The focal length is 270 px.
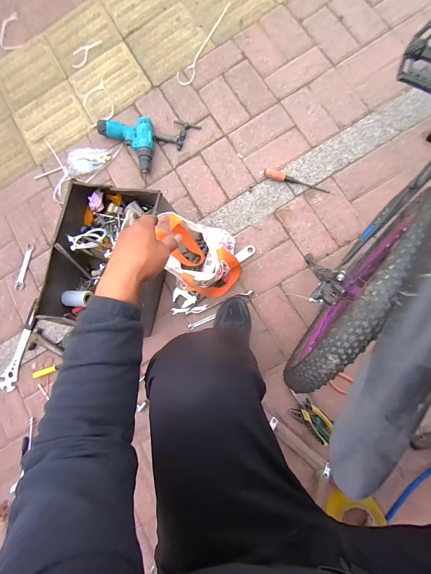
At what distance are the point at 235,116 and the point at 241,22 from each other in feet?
1.06

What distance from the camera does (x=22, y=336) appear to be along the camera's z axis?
2.916 ft

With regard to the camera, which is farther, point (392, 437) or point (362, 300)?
point (362, 300)

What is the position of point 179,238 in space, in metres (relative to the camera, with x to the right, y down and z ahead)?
(-0.059, -0.081, 0.446)

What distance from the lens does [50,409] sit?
314mm

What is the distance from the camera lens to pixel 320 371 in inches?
15.59

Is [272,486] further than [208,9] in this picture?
No

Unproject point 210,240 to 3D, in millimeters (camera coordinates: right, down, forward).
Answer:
(-13, -127, 728)

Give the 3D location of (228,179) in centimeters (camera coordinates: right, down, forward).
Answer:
(4.0, -33.7, 85.0)

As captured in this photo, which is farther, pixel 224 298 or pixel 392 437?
pixel 224 298

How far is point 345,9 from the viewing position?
0.84 metres

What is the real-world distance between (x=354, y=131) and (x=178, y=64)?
618mm

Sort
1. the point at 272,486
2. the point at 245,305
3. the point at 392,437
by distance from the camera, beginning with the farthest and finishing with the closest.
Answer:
the point at 245,305 → the point at 272,486 → the point at 392,437

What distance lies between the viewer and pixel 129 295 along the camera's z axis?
0.35 meters

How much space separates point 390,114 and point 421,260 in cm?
74.0

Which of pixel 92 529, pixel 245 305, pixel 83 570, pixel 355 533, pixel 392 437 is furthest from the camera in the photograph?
pixel 245 305

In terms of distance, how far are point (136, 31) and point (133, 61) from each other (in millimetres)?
109

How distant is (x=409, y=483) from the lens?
66.6 centimetres

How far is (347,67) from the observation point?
0.82m

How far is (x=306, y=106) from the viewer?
838mm

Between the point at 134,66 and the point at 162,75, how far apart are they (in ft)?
0.35

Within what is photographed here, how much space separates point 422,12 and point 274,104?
482 mm

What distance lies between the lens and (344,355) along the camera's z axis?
14.40 inches
